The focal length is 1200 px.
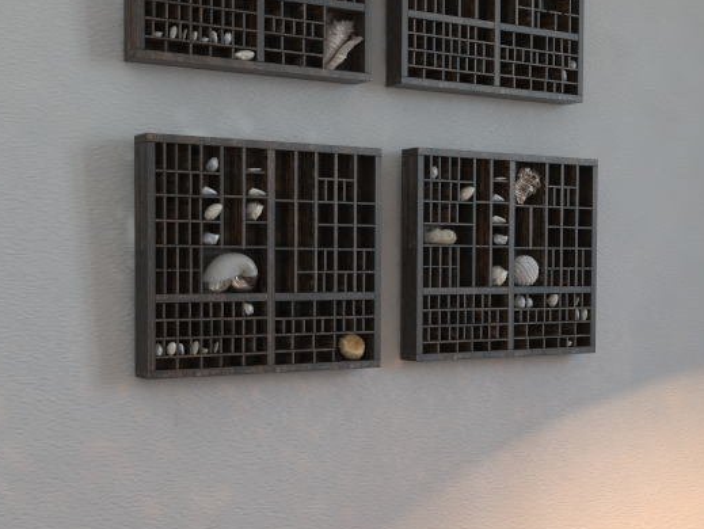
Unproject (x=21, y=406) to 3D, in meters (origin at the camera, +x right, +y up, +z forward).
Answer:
(-0.54, -0.23, 1.98)

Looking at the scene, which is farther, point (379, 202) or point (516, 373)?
point (516, 373)

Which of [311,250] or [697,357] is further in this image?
[697,357]

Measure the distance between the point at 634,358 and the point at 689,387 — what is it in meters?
0.19

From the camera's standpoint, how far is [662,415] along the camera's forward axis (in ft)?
8.98

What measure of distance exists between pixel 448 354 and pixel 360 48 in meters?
0.61

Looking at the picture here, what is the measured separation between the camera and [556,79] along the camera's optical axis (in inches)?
101

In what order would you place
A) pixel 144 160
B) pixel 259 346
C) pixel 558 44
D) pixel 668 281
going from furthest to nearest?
pixel 668 281
pixel 558 44
pixel 259 346
pixel 144 160

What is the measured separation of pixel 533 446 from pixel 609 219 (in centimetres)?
54

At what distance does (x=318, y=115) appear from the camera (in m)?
2.30

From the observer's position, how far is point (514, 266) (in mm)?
2469

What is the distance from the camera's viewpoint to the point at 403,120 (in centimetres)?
240

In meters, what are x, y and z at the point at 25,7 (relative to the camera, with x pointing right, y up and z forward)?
(-0.54, 0.42, 2.01)

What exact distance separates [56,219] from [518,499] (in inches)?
44.4

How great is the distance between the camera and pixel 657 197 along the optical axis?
2757mm

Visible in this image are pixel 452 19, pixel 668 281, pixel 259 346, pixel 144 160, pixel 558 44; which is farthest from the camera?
pixel 668 281

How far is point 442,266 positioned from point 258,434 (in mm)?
489

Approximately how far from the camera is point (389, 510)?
234cm

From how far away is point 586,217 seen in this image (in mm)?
2568

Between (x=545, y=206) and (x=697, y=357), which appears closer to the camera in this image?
(x=545, y=206)

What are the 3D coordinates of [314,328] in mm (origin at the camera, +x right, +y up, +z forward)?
(-69, -118, 2199)

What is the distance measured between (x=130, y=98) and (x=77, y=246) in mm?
275

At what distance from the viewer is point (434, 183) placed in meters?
2.36
